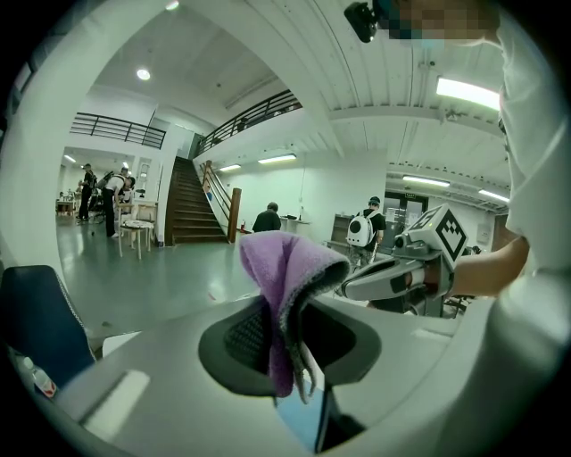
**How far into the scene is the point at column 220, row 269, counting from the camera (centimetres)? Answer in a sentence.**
The point at column 220, row 269 is at a depth of 164.7 cm.

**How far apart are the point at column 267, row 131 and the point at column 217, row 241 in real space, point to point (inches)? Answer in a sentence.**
As the crow flies, the point at column 267, row 131 to the point at column 217, row 241 is 104.4 in.

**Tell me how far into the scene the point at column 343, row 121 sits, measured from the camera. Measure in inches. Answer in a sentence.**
From the viewpoint of this photo, the point at column 343, row 121 is 64.7 in away.

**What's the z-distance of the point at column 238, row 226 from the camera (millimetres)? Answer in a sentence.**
In camera coordinates, the point at column 238, row 226 has a depth of 4761 mm.

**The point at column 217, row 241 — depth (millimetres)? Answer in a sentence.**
Looking through the camera, the point at column 217, row 241 is about 2803 mm away.

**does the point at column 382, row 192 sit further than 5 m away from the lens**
nope

